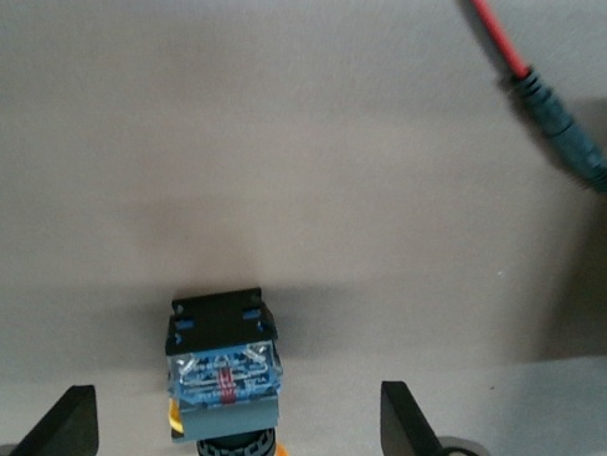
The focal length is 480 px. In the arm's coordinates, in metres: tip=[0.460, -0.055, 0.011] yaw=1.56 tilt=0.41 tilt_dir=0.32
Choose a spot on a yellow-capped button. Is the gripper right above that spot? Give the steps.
Yellow-capped button: pixel (225, 388)
Spot straight below the gripper: (241, 393)
Error right in the image ≈ -0.005 m
Error up in the image ≈ 0.009 m
Image right, in the arm's axes = (cos(yaw), sin(yaw)) = (cos(1.56), sin(1.56)) = (0.011, 1.000)
Image up, in the arm's axes = (-sin(yaw), cos(yaw)) = (-1.000, 0.011)
Move = error right * image right + error up * image up = -0.005 * (0.011, 1.000) + 0.009 * (-1.000, 0.011) = (-0.009, -0.005) m
New position = tip + move = (0.460, -0.055) + (-0.009, -0.005) = (0.451, -0.060) m
Length of the move = sqrt((-0.009)^2 + (-0.005)^2) = 0.010 m
Lined up (within 0.02 m)? 0.010 < 0.02, so yes
